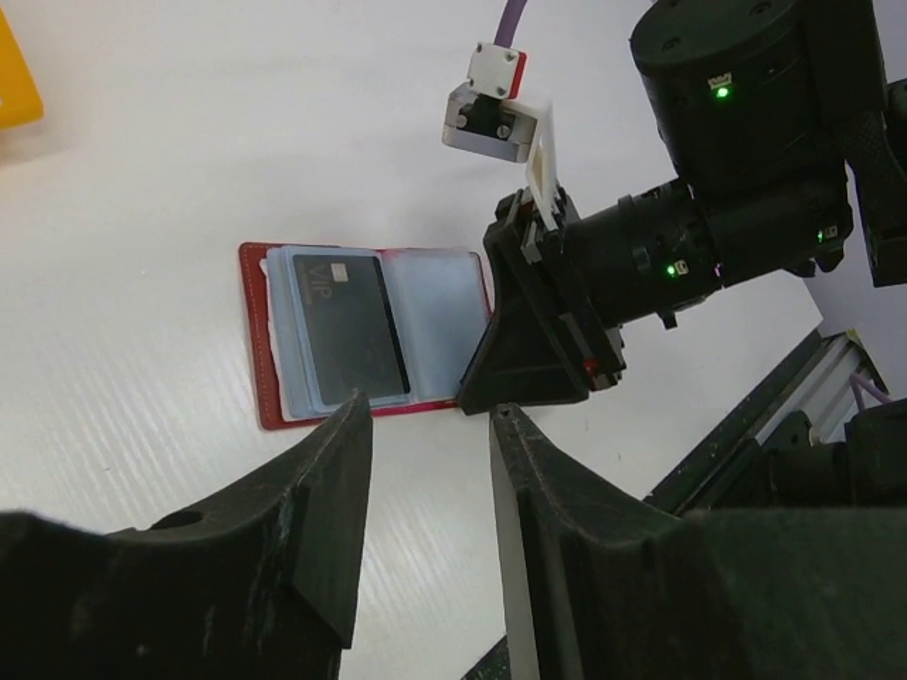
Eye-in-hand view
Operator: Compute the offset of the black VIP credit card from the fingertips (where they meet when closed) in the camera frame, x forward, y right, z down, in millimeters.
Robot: (155, -50, -22)
